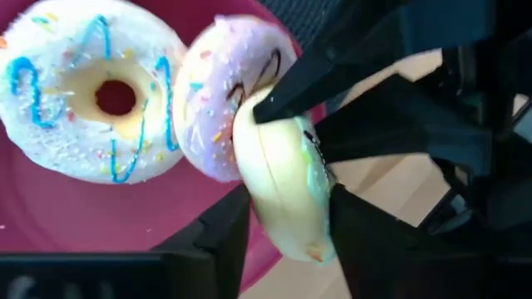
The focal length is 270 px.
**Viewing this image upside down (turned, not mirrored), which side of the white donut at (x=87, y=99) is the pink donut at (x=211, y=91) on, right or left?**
left

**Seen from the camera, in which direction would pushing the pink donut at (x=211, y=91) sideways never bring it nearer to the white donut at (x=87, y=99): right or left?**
right

